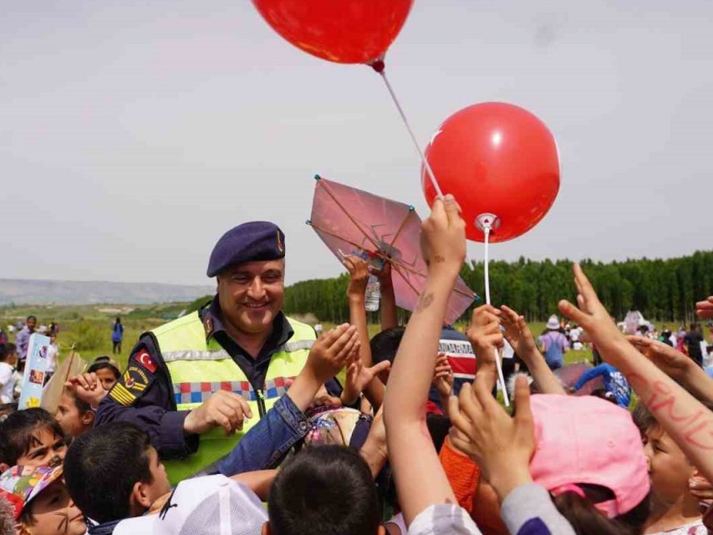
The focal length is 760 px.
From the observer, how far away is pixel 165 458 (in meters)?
2.52

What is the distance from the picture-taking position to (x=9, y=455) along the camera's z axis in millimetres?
3841

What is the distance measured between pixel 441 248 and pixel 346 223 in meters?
1.93

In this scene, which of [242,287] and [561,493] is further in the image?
[242,287]

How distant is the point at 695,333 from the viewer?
15.5 m

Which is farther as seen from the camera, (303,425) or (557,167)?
(557,167)

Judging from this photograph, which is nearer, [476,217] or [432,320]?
[432,320]

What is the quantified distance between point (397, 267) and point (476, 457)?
2.13 metres

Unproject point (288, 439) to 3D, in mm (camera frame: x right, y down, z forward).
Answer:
(-202, 510, 2245)

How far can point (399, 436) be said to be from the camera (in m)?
1.78

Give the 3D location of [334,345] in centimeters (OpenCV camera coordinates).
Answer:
(-6, 22, 216)

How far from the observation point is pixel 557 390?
2.79m

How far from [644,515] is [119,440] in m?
1.51

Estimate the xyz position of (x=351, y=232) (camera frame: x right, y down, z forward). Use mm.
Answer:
(-27, -169, 3707)

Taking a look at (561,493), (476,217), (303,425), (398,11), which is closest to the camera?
(561,493)

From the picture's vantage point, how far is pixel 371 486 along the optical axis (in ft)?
5.93

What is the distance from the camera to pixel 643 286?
2429 inches

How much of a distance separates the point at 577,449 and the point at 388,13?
64.7 inches

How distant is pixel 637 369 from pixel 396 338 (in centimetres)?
196

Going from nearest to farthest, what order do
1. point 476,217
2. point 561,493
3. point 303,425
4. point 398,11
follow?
point 561,493 < point 303,425 < point 398,11 < point 476,217

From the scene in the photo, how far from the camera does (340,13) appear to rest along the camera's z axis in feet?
8.53

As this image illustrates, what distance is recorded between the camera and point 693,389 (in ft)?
8.59

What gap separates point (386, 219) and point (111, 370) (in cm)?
284
